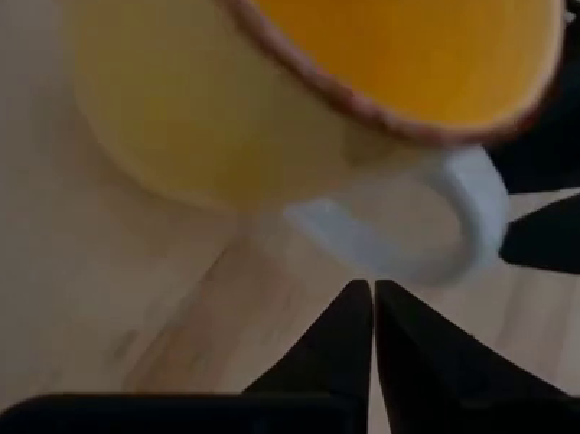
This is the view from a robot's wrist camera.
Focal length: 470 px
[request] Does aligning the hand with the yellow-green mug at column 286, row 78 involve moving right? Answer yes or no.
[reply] No
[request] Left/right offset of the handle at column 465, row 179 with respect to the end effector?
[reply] It comes to 1.7 cm to the right.
